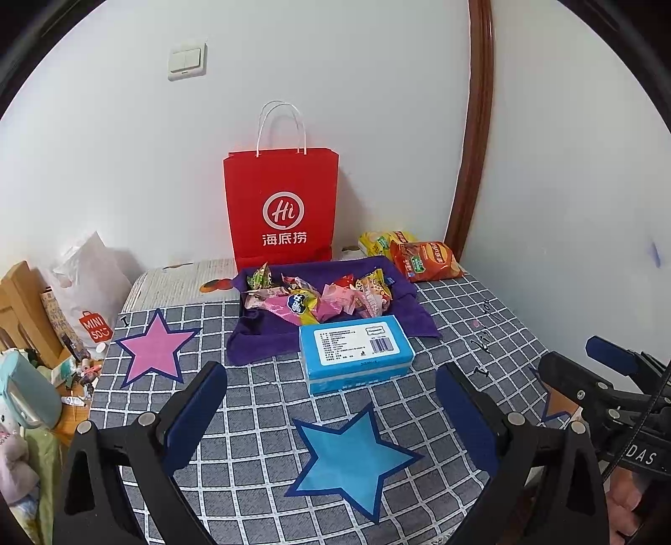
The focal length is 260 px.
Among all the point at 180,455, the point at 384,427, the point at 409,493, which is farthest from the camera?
the point at 384,427

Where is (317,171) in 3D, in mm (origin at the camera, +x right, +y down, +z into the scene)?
(-26, -234, 467)

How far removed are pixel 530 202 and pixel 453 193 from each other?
0.922 ft

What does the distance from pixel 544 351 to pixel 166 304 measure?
832 millimetres

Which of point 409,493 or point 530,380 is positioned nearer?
point 409,493

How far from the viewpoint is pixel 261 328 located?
0.44m

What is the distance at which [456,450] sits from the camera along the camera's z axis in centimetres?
27.3

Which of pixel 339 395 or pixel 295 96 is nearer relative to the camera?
pixel 339 395

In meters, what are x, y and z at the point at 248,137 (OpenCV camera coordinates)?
(-0.185, -0.344, 0.484)

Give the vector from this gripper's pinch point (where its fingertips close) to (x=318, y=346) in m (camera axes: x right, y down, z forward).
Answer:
(-0.017, 0.042, 0.220)

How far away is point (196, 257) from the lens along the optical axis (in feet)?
2.01

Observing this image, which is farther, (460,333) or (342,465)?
(460,333)

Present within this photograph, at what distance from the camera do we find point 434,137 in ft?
1.99

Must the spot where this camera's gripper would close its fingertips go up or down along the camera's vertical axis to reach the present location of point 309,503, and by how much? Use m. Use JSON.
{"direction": "down", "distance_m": 0.207}

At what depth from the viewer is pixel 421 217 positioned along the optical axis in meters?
0.76

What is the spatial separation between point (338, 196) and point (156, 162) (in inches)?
18.51

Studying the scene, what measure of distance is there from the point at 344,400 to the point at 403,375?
103mm

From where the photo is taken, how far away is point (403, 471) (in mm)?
254

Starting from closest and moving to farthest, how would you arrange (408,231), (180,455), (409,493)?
(180,455) < (409,493) < (408,231)

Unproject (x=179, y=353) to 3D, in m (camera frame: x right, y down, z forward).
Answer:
(-0.259, 0.109, 0.379)

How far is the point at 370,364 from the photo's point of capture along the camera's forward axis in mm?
339

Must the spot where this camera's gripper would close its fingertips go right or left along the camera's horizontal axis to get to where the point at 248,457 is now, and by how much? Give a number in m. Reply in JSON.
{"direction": "left", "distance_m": 0.101}

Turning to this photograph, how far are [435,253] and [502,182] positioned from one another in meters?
0.34

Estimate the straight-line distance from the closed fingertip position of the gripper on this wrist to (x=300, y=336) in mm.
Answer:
258

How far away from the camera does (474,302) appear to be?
1.797ft

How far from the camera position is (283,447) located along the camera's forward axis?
0.28m

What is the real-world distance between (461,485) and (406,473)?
3.20 inches
